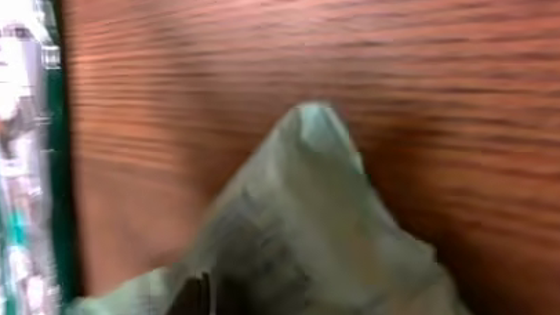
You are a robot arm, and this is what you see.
**Question:** From where this photo was taken, how far away is pixel (197,202)?
**Answer:** approximately 137mm

**Question:** Can you tell how far the pale green packet seen at (327,249) is from the camera?
**Answer:** approximately 89mm

**Question:** How far is pixel (39,166) beyond pixel (214,97) as seen from the camera?
**Answer:** approximately 52mm

**Question:** How much more distant from the viewpoint is pixel (36,4) than pixel (293,263)?
**Answer:** approximately 67mm

**Question:** Distance between pixel (94,131) and the pale green packet seen at (327,249) please
**Answer:** approximately 115mm

**Question:** Find the distance between pixel (94,131) and the camera.
**Answer:** approximately 166mm

**Question:** What distance is there between pixel (39,166) and pixel (214,97)?
**Answer:** approximately 100mm

**Question:** distance from camera to pixel (397,160)?
**Answer:** approximately 96mm

